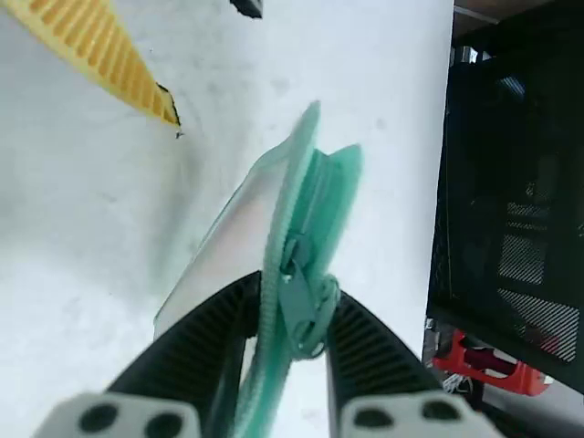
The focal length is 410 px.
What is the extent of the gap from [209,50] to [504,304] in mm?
580

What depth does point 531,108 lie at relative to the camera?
599 mm

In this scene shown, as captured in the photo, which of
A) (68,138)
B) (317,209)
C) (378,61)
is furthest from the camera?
(378,61)

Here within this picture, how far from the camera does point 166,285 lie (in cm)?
32.9

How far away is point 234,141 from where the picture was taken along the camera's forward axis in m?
0.344

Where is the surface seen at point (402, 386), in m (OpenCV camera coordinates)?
(0.021, 0.036, 0.088)

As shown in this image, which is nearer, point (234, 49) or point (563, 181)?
point (234, 49)

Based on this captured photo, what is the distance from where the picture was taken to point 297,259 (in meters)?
0.126

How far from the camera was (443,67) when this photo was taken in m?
0.517

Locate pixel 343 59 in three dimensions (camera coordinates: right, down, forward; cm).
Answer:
(4.1, -15.9, 41.2)

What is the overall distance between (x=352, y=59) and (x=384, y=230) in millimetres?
194

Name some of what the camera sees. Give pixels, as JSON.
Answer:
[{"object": "pouch", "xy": [275, 210]}]

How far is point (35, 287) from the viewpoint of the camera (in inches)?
10.50

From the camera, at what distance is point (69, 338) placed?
287 millimetres

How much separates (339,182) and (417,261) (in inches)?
16.94

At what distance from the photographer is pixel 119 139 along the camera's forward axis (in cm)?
28.5

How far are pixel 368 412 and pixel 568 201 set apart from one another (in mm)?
592
